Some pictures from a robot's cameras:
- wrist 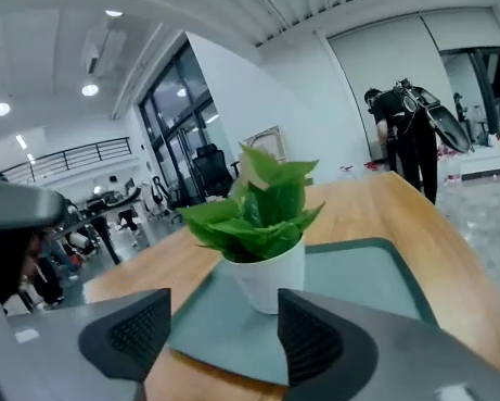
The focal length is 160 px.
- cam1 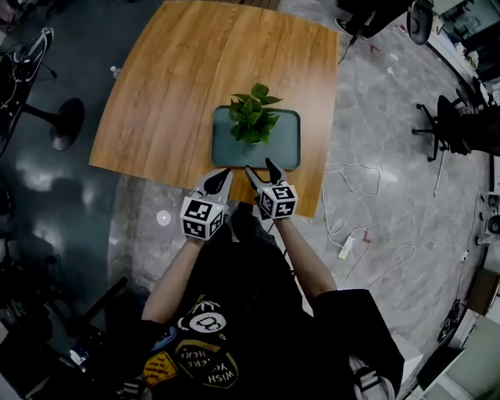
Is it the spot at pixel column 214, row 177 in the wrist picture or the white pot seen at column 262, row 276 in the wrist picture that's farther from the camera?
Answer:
the spot at pixel column 214, row 177 in the wrist picture
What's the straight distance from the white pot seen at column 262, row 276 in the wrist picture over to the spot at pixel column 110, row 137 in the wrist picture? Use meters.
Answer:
~7.75 m
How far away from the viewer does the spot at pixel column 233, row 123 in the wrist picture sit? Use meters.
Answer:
~3.18 m
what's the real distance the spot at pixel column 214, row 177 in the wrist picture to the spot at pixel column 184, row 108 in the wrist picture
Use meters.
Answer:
~2.90 m
